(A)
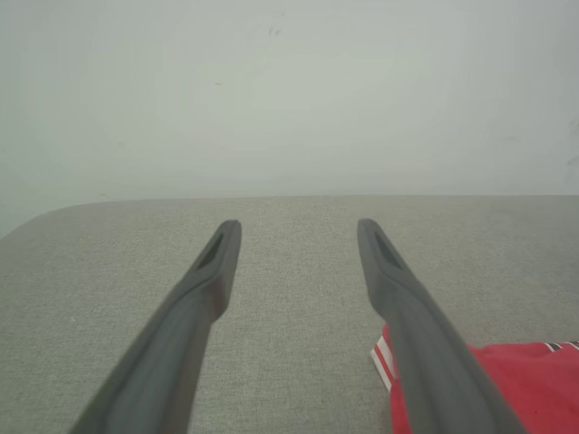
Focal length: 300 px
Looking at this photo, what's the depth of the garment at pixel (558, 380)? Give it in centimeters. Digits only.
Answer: 18.5
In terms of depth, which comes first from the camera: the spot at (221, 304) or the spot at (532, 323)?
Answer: spot at (221, 304)
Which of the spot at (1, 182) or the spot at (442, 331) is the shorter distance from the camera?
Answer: spot at (442, 331)
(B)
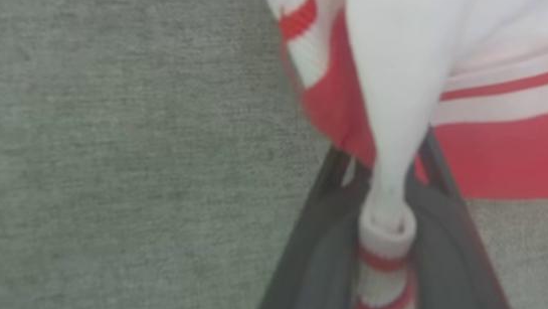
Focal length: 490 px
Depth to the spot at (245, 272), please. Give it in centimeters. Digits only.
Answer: 14.2
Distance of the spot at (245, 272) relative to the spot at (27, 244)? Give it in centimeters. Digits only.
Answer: 5.1
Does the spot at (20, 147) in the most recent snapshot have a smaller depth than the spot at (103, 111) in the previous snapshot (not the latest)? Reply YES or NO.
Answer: YES
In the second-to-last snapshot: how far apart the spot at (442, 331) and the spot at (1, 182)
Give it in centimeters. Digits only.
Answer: 89.2
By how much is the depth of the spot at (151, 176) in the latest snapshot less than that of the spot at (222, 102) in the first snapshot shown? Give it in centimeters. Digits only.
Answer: 44.4
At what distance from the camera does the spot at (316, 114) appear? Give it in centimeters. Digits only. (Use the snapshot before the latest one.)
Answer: 59.2
